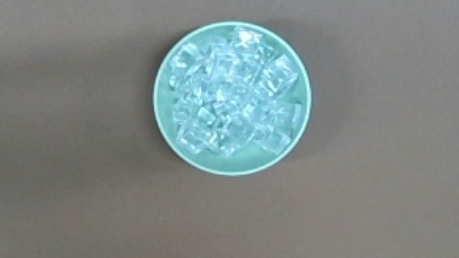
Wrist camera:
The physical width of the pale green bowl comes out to 136 millimeters.
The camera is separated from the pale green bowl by 536 millimeters.
